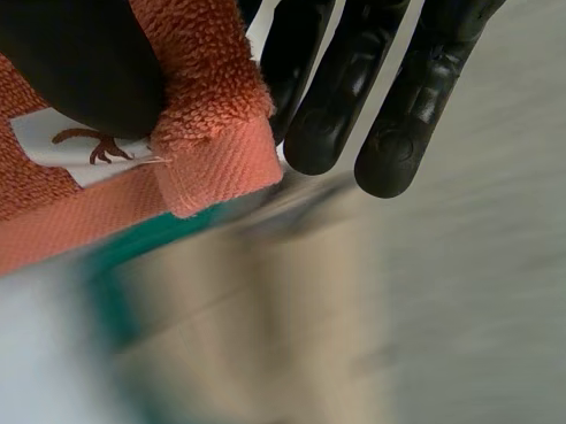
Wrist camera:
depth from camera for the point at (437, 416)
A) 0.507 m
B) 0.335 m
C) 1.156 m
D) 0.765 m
D
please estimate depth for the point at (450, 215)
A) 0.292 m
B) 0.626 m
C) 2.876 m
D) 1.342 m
B
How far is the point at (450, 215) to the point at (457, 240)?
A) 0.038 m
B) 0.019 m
A
